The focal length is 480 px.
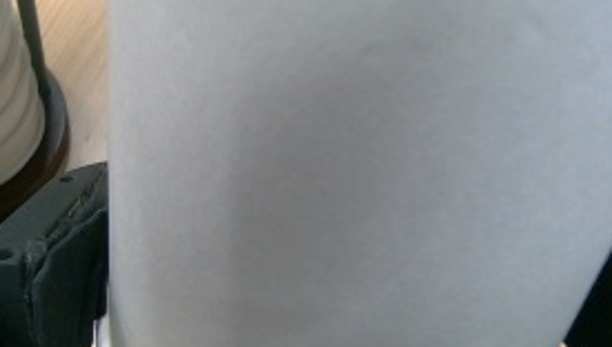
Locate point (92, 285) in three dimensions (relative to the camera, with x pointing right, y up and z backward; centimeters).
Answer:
(-3.6, -1.9, -7.8)

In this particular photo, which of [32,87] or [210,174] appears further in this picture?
[32,87]

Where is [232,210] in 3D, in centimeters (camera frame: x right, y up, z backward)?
(-0.8, -0.4, -5.4)

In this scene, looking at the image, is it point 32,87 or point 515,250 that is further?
point 32,87

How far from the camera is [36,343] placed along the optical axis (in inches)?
2.55

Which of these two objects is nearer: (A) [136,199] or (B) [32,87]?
(A) [136,199]

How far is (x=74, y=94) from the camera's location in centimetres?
22.8

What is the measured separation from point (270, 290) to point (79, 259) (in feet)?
0.117

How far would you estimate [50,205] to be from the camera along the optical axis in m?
0.074

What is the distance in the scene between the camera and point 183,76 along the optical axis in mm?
49

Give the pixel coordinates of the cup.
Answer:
(346, 172)

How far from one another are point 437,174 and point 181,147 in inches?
1.07

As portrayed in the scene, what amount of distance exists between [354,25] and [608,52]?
0.024 m

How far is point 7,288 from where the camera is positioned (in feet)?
0.196

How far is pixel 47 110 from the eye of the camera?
0.678ft

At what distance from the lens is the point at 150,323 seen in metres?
0.068

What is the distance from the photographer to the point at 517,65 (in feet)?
0.149
